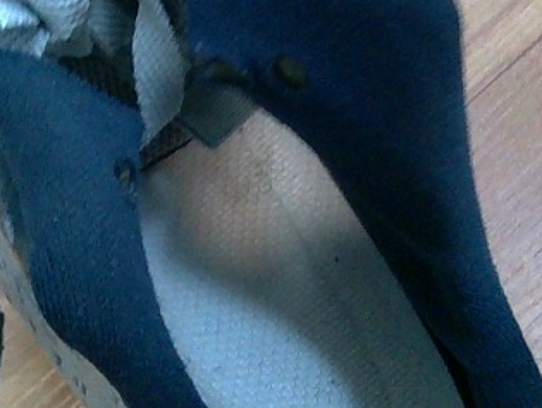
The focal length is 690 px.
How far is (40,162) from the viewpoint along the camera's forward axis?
0.245 feet

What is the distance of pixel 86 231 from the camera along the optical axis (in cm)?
7.4

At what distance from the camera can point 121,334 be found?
0.076 meters

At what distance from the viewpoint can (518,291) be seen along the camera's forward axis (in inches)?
7.80

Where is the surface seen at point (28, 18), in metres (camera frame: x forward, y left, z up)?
(0.087, 0.032, 0.024)

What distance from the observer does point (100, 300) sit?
0.243 ft

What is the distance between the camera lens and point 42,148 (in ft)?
0.246

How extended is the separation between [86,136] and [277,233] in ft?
0.300

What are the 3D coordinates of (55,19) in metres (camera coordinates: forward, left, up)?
(0.092, 0.030, 0.025)

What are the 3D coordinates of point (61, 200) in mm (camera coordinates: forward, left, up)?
(74, 23, 0)

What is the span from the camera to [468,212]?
9.1 cm

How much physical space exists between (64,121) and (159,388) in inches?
1.32

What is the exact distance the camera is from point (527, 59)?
0.650 feet

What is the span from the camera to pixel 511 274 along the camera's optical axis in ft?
0.648
